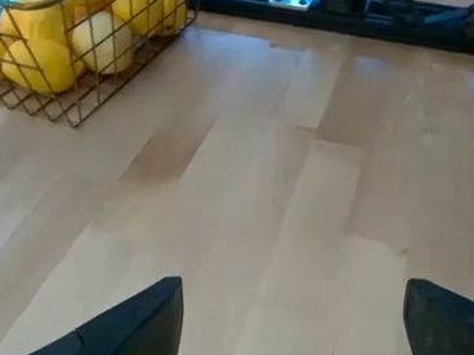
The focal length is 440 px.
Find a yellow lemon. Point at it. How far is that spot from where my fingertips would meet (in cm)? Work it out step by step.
Where the fingertips would meet: at (293, 303), depth ≈ 11.0 cm
Yellow lemon: at (40, 68), depth ≈ 37.9 cm
Forward = object depth − fingertip depth = 37.9 − 11.0 = 26.9 cm
Right of the fingertips ≈ -19.3 cm
Down from the fingertips ≈ -15.4 cm
Total distance = √(forward² + right² + down²) = √(26.9² + (-19.3)² + (-15.4)²) = 36.5 cm
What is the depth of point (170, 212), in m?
0.34
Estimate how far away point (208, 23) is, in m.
0.54
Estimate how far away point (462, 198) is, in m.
0.36
